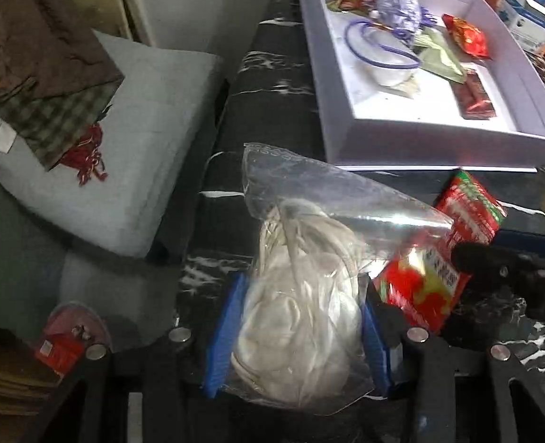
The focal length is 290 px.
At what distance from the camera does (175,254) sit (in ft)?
2.156

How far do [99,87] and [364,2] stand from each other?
0.599 metres

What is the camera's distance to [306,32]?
23.0cm

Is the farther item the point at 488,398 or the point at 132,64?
the point at 132,64

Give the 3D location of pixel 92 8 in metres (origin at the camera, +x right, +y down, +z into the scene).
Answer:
(-0.530, -0.582, 0.534)

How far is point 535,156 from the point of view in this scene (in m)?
0.170

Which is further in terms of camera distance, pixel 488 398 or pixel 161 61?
pixel 161 61

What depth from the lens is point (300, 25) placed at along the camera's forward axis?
0.236 m

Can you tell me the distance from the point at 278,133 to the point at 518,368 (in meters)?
0.192

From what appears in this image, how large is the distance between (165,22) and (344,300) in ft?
2.868

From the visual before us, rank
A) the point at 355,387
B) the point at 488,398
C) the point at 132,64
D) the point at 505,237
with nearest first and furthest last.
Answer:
the point at 488,398, the point at 355,387, the point at 505,237, the point at 132,64

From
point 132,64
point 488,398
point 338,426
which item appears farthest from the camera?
point 132,64

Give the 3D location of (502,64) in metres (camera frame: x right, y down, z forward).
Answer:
(0.248, -0.168, 0.207)

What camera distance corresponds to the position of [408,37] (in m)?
0.180

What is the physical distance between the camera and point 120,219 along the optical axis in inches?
18.64

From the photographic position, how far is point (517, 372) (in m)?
0.050

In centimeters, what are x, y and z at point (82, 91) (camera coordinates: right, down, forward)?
(-44.5, -28.6, 51.4)

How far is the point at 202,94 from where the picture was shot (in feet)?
1.852

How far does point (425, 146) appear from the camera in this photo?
163 mm

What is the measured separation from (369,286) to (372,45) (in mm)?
163

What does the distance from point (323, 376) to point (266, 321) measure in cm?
3.0

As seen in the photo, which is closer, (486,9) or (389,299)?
(389,299)
